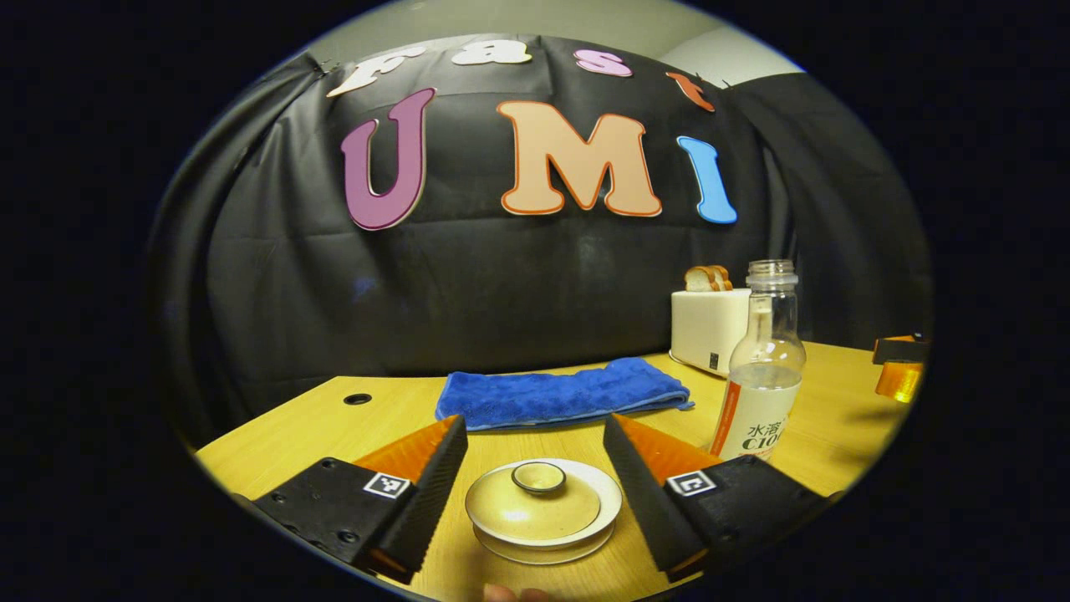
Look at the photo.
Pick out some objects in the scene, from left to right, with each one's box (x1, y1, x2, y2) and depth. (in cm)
purple letter U: [341, 89, 436, 230], 40.4 cm
blue towel: [436, 358, 694, 431], 32.8 cm
orange letter M: [497, 101, 661, 217], 42.0 cm
white toaster: [670, 288, 751, 377], 39.9 cm
blue letter I: [677, 136, 737, 223], 51.3 cm
bread slice: [685, 265, 732, 292], 40.2 cm

